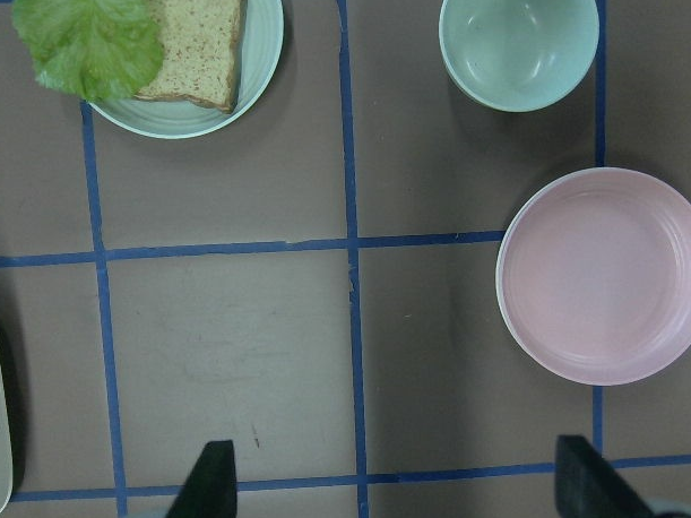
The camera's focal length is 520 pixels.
What distance is the point at (468, 288) from the camera at in mm? Number only. 511
Length of the straight line joining the point at (623, 48) and the point at (399, 442) in mm? Number only. 438
Let me know the depth of the point at (623, 48). [mm] Number only. 493
